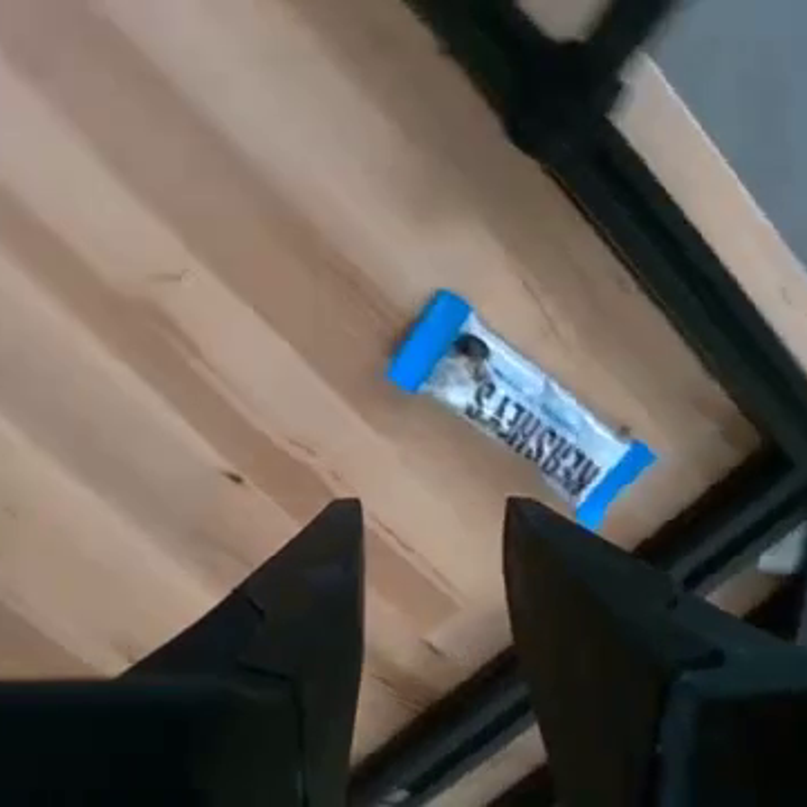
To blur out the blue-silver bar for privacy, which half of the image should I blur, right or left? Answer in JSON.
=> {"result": "right"}
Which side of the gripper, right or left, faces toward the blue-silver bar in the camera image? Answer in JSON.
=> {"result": "right"}
